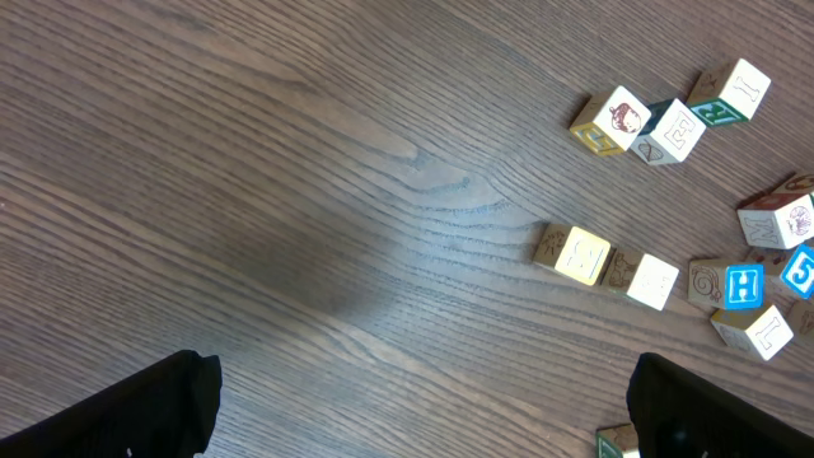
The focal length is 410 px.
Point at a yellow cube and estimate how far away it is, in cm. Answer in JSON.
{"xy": [572, 252], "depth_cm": 26.1}
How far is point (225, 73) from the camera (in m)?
0.246
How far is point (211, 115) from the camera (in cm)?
24.7
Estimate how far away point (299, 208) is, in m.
0.260
